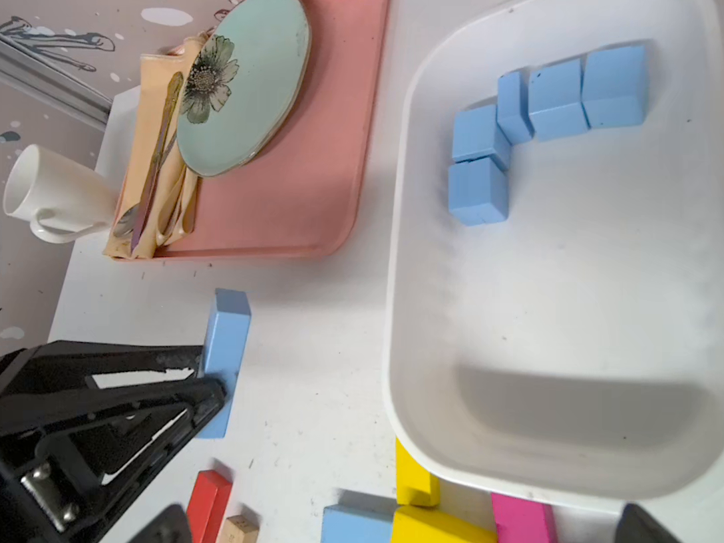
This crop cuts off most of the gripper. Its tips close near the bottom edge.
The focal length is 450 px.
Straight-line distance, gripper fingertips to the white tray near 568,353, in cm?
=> approximately 18.8 cm
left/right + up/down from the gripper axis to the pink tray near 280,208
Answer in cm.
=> 11.7 cm to the left, then 4.9 cm down
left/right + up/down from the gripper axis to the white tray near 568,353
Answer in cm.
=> 9.3 cm to the right, then 6.6 cm down
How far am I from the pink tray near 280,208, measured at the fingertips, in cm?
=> approximately 35.7 cm
